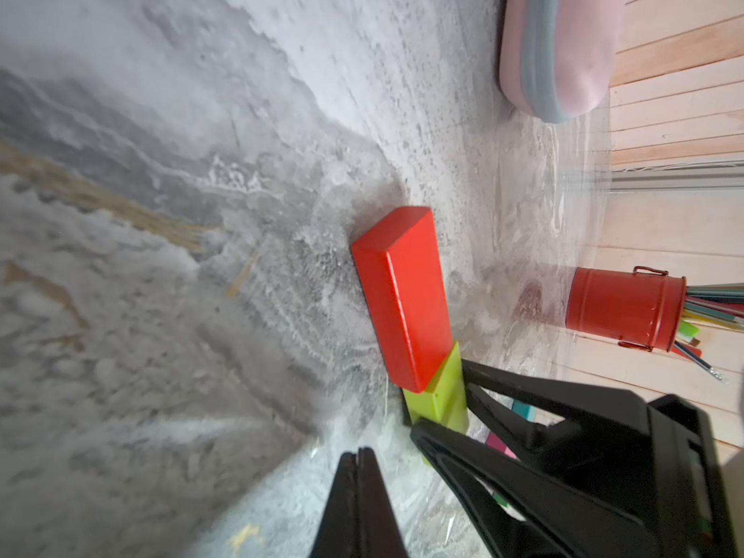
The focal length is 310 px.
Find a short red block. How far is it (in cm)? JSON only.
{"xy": [395, 252], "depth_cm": 9.1}
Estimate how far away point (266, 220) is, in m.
0.076
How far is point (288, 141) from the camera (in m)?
0.077
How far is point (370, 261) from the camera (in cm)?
9.4
